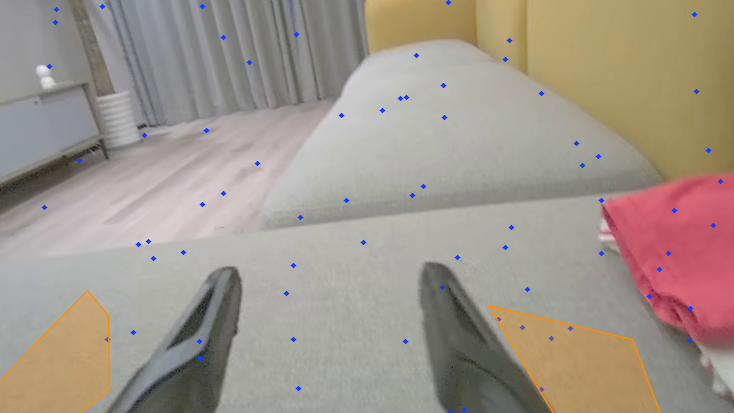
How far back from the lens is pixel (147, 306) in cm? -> The depth at pixel (147, 306) is 36 cm.
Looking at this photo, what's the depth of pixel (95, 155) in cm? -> Pixel (95, 155) sits 318 cm from the camera.
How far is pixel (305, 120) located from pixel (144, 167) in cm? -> distance from pixel (305, 120) to pixel (144, 167) is roughly 103 cm
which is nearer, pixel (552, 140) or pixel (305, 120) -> In the comparison between pixel (552, 140) and pixel (305, 120), the closer to the camera is pixel (552, 140).
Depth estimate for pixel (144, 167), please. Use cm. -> The range from the camera to pixel (144, 167) is 259 cm.
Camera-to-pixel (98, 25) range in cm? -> The distance from the camera to pixel (98, 25) is 354 cm.
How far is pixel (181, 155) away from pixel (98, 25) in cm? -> The actual distance between pixel (181, 155) and pixel (98, 25) is close to 164 cm.
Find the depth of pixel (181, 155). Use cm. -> The picture puts pixel (181, 155) at a depth of 273 cm.
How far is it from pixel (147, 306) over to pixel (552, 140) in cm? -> The Euclidean distance from pixel (147, 306) to pixel (552, 140) measures 57 cm.
